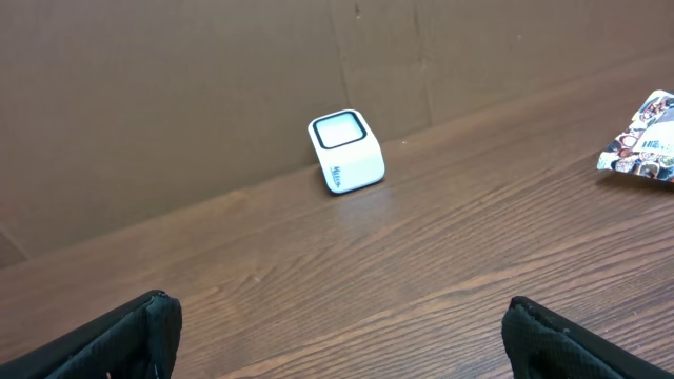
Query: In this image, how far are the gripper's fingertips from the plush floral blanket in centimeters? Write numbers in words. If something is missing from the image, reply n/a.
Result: n/a
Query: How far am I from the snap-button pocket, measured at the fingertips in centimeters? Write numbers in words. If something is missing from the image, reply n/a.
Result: n/a
Query: pointing line of jaws within 4 centimetres of the scanner at 345,152
Return a boolean. If something is missing from the image, reply n/a.
Result: false
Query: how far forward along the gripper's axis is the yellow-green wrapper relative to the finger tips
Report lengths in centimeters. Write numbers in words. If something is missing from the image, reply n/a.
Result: n/a
